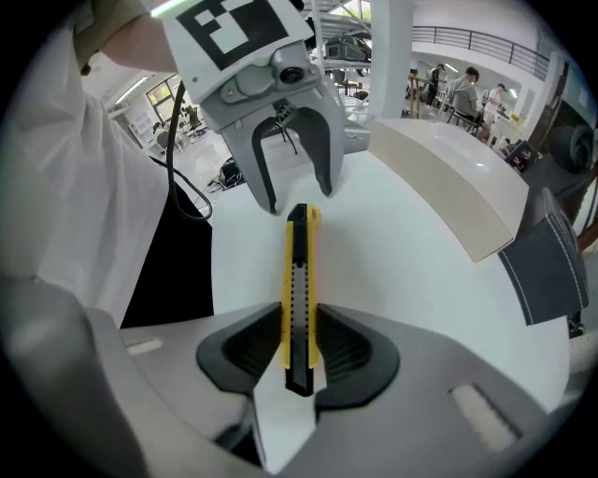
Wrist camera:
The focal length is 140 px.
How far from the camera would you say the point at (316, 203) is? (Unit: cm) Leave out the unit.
16.6
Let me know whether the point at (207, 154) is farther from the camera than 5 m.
no
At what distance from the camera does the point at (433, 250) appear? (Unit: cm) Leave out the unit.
11.5
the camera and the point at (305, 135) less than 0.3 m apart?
yes
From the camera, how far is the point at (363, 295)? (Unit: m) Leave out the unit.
0.107
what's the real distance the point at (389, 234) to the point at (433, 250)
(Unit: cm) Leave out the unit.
5.2
